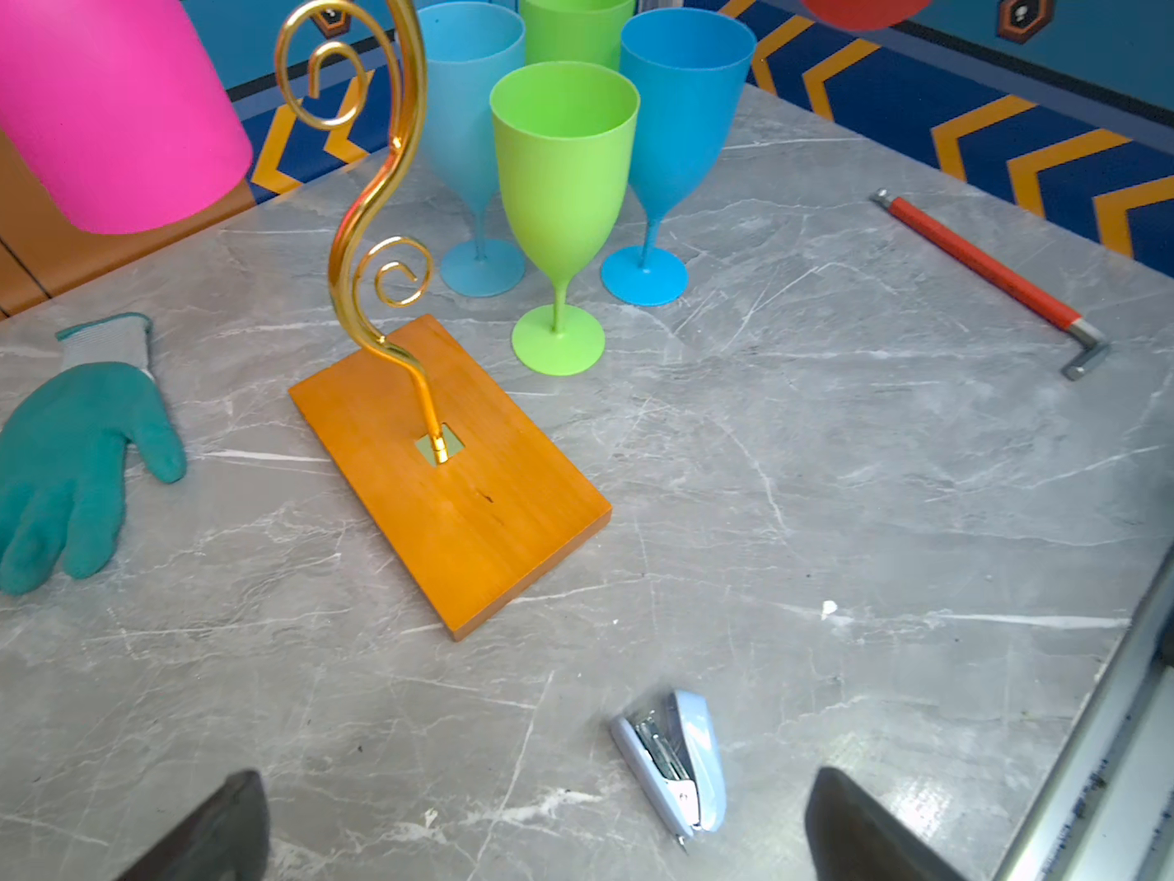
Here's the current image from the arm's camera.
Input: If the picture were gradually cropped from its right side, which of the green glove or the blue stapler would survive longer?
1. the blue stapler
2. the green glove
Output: 2
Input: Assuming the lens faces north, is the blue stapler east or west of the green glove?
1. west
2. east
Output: 2
